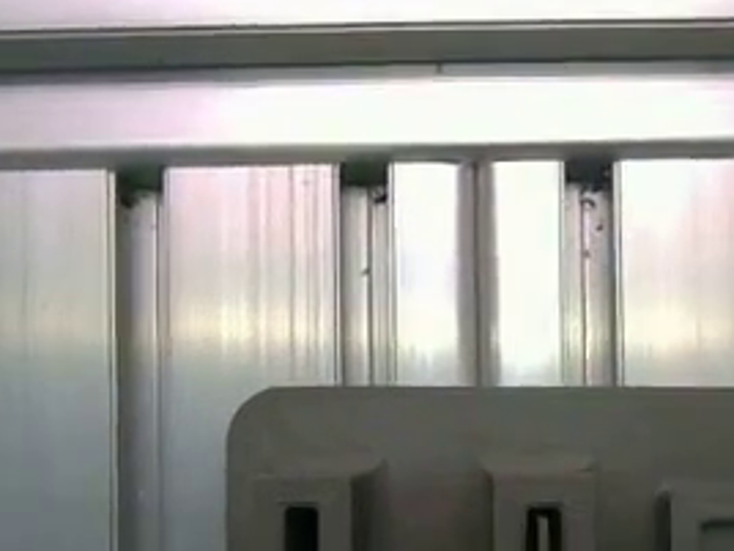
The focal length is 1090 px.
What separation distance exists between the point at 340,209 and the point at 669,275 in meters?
0.059

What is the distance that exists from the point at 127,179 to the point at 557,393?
0.283 feet

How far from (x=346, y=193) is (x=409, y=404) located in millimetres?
43

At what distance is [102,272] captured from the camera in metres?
0.199

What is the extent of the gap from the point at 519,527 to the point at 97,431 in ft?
0.258

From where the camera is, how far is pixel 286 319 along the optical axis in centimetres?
19.5

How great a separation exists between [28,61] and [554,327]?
10.5 cm

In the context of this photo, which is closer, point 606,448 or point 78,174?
point 606,448

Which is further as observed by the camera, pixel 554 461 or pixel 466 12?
pixel 466 12

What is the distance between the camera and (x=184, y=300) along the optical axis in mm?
197

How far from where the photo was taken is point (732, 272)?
7.43 inches

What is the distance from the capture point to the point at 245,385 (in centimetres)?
19.3

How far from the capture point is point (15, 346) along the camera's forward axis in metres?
0.198

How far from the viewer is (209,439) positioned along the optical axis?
192 millimetres

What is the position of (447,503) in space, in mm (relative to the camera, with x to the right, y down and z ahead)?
(13, 38, 178)

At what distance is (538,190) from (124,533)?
95 mm

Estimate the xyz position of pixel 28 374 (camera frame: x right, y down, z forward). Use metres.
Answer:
(-0.059, 0.018, 0.197)

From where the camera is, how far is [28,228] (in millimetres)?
202

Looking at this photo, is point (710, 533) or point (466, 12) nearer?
point (710, 533)

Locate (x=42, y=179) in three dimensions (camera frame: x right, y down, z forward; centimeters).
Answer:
(-5.7, -1.6, 20.3)

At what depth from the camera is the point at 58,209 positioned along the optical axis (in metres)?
0.202
